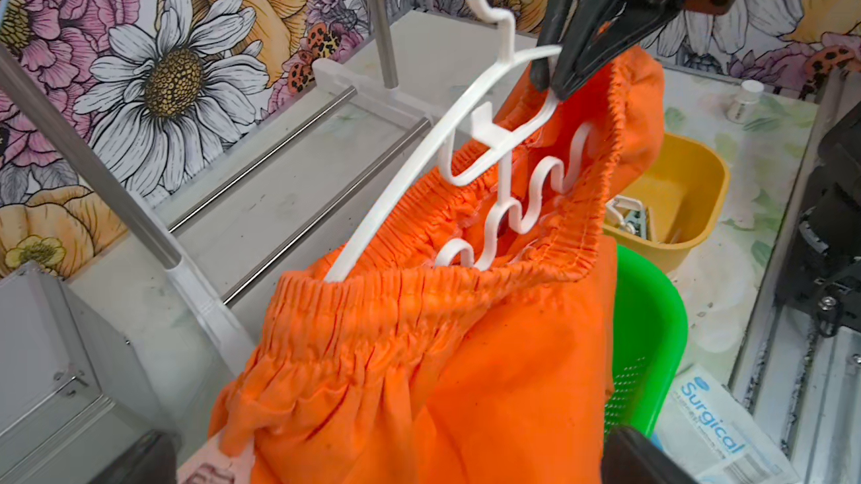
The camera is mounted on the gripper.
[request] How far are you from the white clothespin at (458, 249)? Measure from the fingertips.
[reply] 127mm
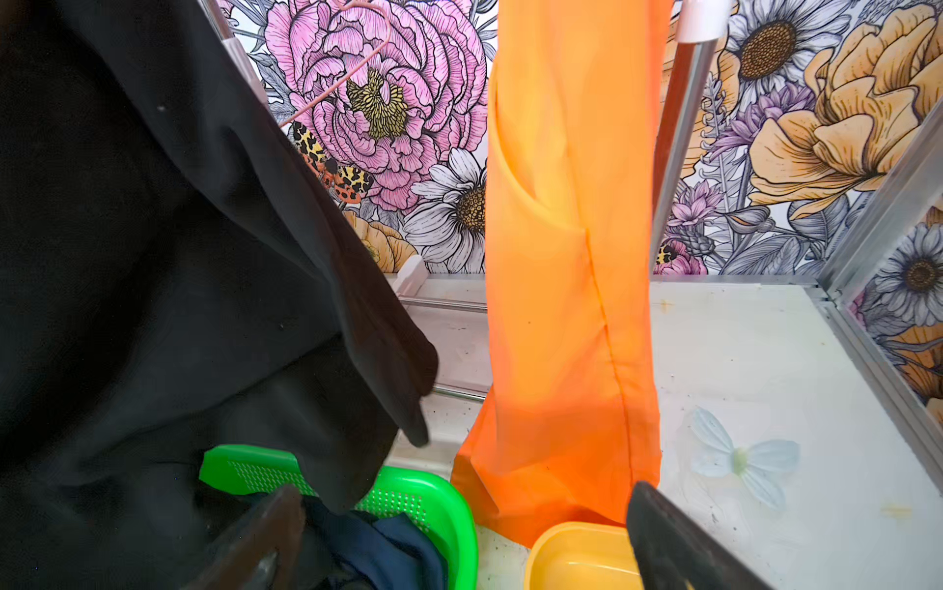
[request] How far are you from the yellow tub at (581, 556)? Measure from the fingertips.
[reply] 305mm
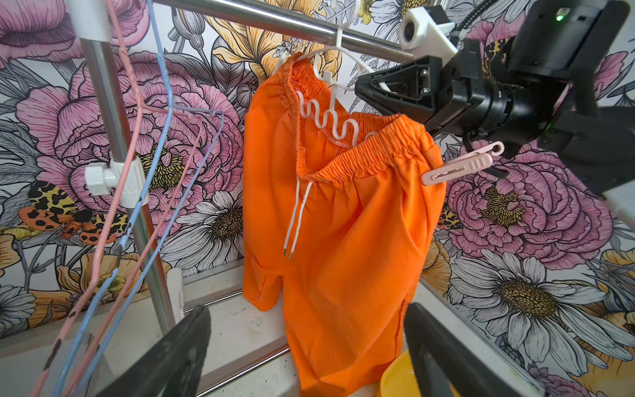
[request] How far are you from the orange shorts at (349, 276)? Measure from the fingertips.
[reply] 205mm
